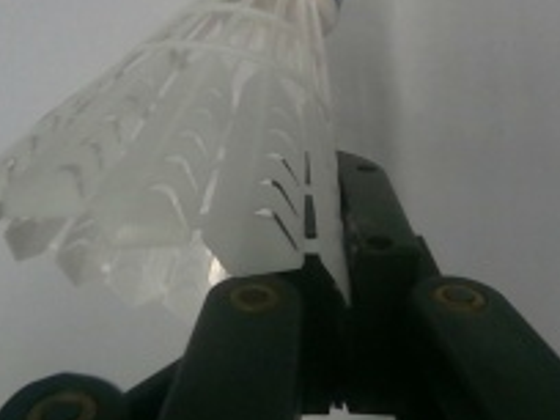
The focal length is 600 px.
In camera coordinates, pixel (124, 218) has a depth of 6.3 cm.
A string stretched from pixel (476, 399) to pixel (100, 138) would measure 4.7 cm.
Pixel (124, 218) and pixel (415, 177) sit about 12.6 cm from each other.
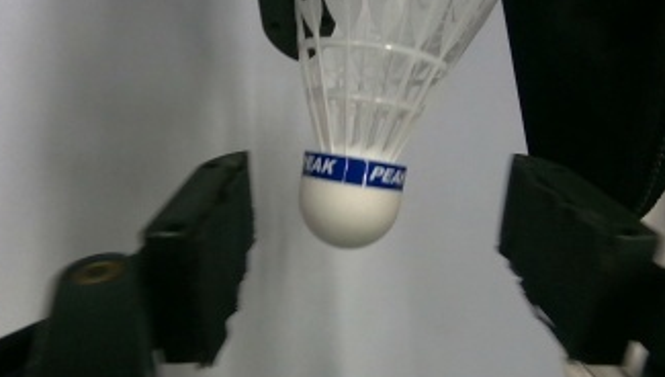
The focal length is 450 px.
In camera coordinates, pixel (279, 58) has a depth of 22.8 cm.
A string stretched from pixel (195, 347) to pixel (279, 58) would measure 18.1 cm.
Pixel (340, 322) and pixel (5, 169) sit about 17.1 cm from each other.
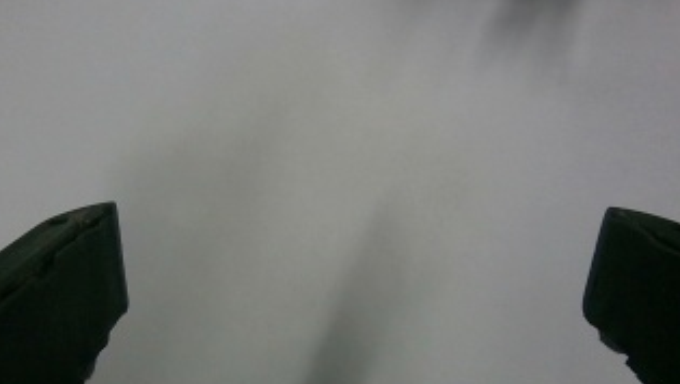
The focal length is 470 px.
In camera coordinates, pixel (426, 309) has a depth of 19.0 cm.
A string stretched from pixel (42, 203) to pixel (612, 160) would measure 25.9 cm.
Pixel (564, 268) and pixel (657, 188) sit about 6.7 cm from each other.
